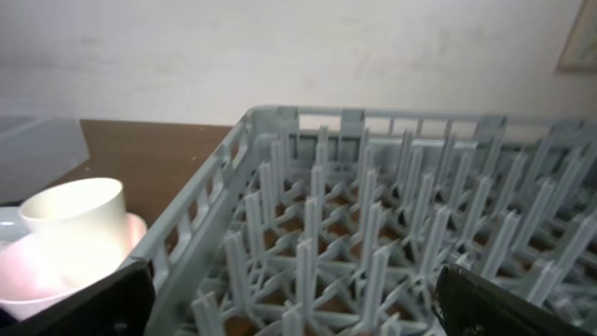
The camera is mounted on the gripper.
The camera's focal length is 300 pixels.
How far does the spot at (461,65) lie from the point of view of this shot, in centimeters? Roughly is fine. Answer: 52 cm.
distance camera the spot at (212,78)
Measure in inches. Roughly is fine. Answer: 24 in.
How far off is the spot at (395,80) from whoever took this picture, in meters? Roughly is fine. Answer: 0.55 m.
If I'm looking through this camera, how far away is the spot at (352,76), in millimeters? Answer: 562 mm.
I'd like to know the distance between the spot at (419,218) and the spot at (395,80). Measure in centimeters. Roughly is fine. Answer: 32 cm.
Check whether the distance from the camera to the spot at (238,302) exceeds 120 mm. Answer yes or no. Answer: Yes.
